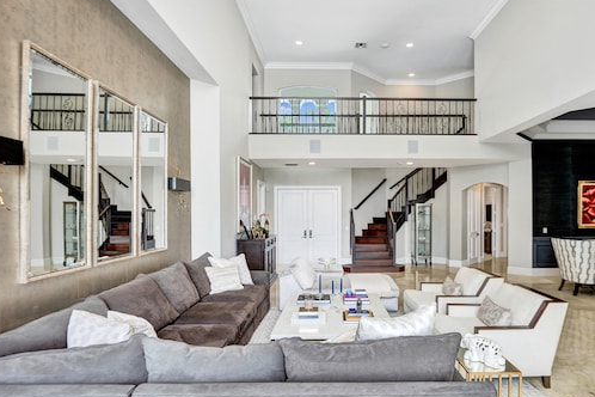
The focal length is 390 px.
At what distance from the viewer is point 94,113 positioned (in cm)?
352

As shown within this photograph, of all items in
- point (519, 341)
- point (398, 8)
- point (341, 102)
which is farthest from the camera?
point (341, 102)

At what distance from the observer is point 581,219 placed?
8335 millimetres

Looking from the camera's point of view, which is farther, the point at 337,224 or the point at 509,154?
the point at 337,224

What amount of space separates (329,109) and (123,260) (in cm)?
745

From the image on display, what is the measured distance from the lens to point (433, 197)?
1082cm

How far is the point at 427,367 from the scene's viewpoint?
1.73 meters

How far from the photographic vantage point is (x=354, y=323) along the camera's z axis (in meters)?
3.73

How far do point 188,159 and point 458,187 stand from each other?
286 inches

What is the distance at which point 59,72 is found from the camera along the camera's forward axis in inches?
121

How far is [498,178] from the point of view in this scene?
912 centimetres

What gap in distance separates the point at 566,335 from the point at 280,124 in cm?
724

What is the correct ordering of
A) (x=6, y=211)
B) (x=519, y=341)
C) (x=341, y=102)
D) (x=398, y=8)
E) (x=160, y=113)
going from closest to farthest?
(x=6, y=211) < (x=519, y=341) < (x=160, y=113) < (x=398, y=8) < (x=341, y=102)

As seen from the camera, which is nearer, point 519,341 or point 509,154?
point 519,341

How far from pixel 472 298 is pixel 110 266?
3.86 meters

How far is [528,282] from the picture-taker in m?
7.69

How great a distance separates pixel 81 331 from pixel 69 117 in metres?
1.75

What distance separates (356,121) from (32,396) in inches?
362

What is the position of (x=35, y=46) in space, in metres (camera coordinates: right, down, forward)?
(-1.74, -1.01, 2.77)

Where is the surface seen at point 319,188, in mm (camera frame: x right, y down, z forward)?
(629, -271, 10519)

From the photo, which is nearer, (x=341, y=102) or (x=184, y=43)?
(x=184, y=43)

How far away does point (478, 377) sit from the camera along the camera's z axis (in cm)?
213

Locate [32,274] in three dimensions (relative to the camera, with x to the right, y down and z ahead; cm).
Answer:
(-177, 51, 274)
